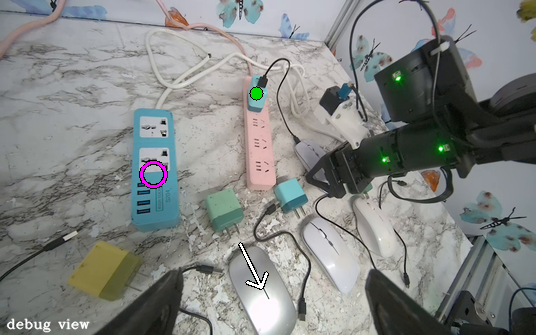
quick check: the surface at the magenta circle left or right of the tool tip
I'm going with left.
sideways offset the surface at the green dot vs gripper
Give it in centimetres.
About 2.4cm to the left, I think.
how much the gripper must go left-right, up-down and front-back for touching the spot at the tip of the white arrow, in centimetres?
It needs 1.2cm to the left, 13.7cm down and 8.4cm forward.
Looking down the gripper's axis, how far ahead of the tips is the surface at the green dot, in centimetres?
Around 27.3cm forward.
